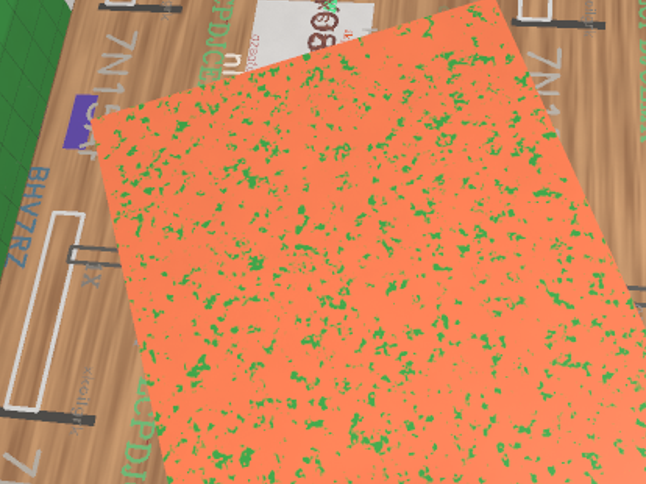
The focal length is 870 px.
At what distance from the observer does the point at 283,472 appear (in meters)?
0.481

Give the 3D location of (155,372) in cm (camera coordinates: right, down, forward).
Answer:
(-9.8, 7.6, 51.1)

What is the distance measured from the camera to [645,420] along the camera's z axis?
0.470m

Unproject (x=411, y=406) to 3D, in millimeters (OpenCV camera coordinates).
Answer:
(49, 92, 487)

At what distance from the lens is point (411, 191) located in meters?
0.537

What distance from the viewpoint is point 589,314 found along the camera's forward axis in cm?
49.6

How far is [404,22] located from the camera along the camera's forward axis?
0.584m

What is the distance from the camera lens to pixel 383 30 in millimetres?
584

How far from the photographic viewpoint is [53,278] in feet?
1.776

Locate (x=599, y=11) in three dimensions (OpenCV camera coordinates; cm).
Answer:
(18.2, -15.1, 57.1)

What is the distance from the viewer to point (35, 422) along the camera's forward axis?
50.8cm

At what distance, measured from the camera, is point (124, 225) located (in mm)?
550
